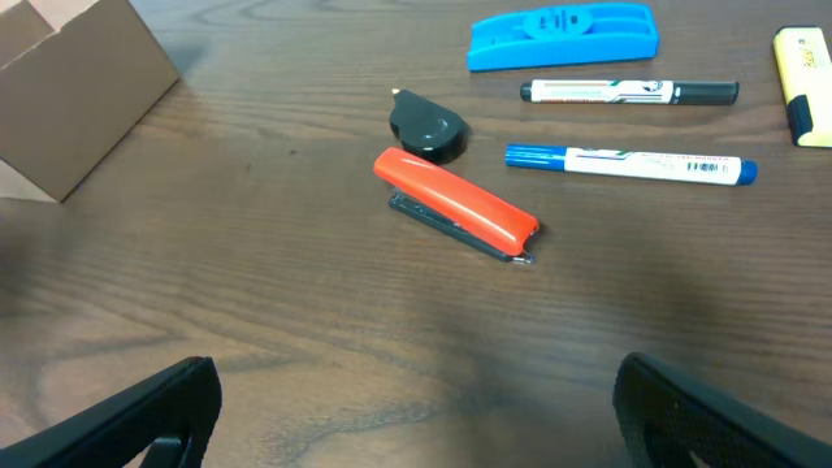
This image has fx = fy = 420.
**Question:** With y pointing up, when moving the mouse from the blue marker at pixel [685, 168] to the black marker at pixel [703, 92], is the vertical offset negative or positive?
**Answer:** positive

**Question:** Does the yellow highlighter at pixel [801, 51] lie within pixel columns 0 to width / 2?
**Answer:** no

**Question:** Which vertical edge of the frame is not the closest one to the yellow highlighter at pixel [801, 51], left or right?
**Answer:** left

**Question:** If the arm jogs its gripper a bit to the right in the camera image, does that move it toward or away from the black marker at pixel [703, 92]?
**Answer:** toward

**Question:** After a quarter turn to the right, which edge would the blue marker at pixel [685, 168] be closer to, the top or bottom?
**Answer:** bottom

